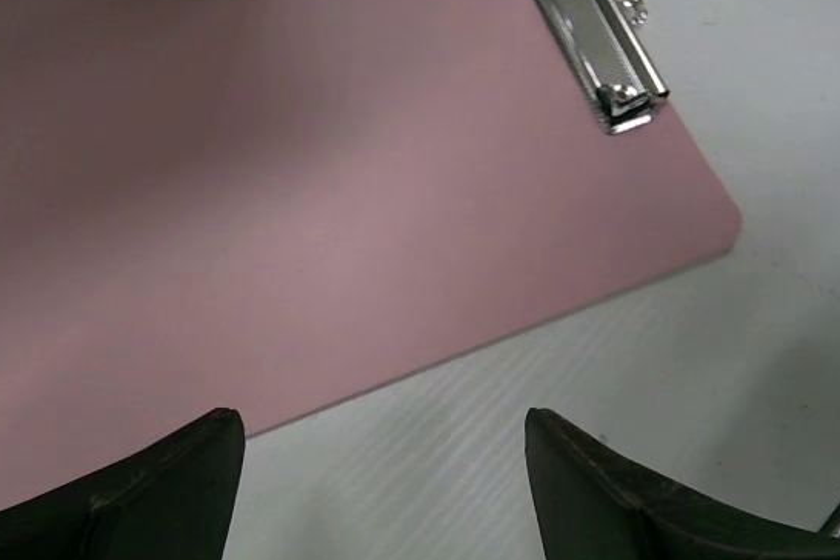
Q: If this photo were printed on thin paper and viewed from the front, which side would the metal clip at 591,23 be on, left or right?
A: right
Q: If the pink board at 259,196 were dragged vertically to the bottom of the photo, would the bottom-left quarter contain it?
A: yes
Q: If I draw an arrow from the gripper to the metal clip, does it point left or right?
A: right
